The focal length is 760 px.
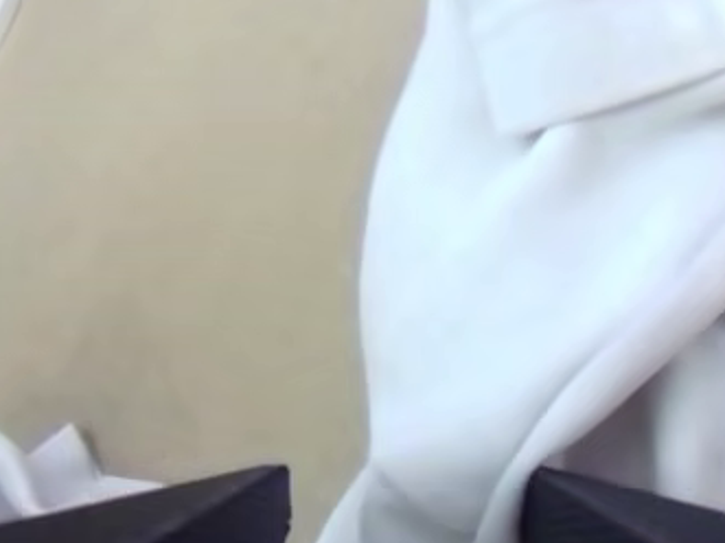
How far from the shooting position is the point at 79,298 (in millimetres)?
297

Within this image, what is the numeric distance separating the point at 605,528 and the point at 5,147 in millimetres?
405

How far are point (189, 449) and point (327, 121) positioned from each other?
11.9 centimetres

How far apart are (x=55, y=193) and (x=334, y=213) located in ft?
0.56

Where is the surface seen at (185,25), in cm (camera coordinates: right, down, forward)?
(-8.2, -11.3, 32.7)

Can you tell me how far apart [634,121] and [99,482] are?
215mm

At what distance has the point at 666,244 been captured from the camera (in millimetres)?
122

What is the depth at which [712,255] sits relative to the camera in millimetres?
119

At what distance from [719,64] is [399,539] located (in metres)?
0.11

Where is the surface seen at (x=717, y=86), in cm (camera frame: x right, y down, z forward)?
(6.8, -3.6, 13.0)

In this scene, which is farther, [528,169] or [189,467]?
[189,467]

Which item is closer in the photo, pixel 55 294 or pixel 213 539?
pixel 213 539

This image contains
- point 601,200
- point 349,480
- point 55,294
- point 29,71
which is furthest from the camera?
point 29,71

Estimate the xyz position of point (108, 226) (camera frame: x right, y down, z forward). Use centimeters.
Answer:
(-10.7, -1.9, 30.3)

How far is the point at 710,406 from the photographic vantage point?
0.392 ft

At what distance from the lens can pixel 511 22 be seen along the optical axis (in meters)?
0.14

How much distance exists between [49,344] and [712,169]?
26.8 centimetres

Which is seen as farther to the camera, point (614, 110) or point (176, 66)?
point (176, 66)

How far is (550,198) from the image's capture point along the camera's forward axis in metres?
0.13

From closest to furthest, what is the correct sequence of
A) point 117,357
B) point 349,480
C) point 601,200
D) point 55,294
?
point 601,200, point 349,480, point 117,357, point 55,294

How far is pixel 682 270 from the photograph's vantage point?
118mm

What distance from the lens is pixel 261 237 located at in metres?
0.25

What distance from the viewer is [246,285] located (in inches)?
9.73
